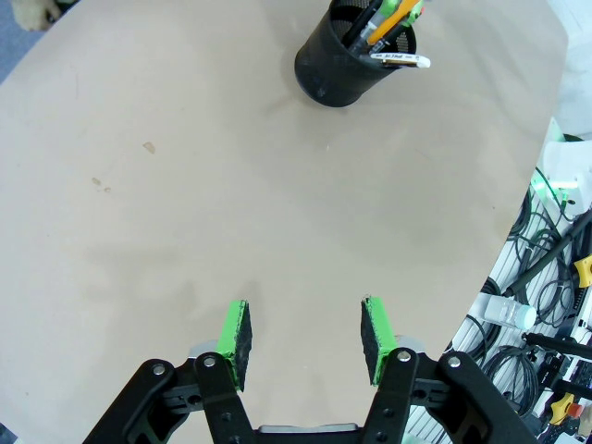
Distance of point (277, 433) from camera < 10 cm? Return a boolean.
True

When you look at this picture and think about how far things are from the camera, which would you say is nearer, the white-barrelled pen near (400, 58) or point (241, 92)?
The white-barrelled pen near (400, 58).

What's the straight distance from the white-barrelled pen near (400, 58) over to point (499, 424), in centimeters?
About 24.2 cm apart.

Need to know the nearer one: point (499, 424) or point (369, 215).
Point (499, 424) sits closer.

